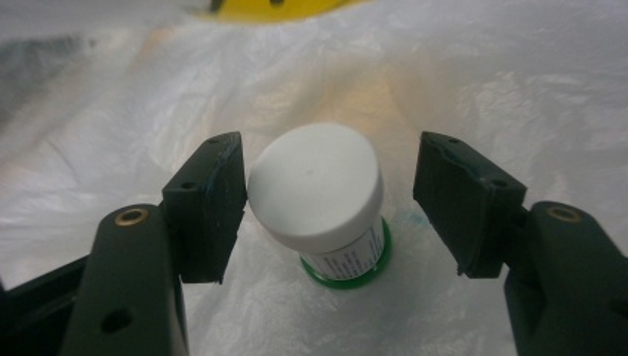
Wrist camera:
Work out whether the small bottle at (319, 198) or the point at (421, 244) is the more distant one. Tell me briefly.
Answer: The point at (421, 244), it's more distant.
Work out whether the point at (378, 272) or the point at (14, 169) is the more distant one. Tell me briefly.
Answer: The point at (14, 169), it's more distant.
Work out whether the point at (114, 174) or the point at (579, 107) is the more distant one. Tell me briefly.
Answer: The point at (114, 174), it's more distant.
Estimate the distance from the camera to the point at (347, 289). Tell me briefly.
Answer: 12.8 cm from the camera.
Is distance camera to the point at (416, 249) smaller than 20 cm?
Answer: Yes.
